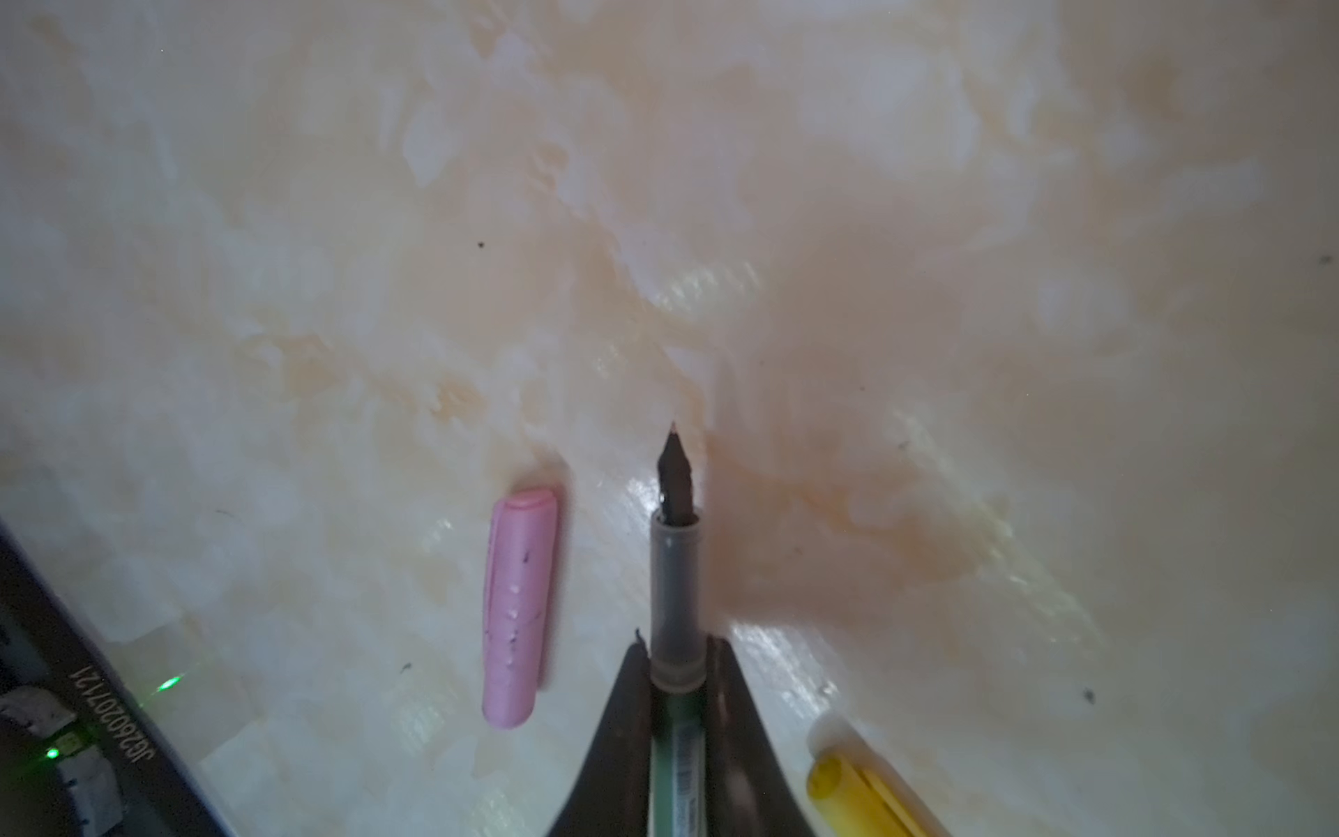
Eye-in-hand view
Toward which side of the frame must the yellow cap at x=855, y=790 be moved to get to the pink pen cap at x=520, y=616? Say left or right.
left
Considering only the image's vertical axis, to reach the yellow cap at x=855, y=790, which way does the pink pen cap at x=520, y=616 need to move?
down
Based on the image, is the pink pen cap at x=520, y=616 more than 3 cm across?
no
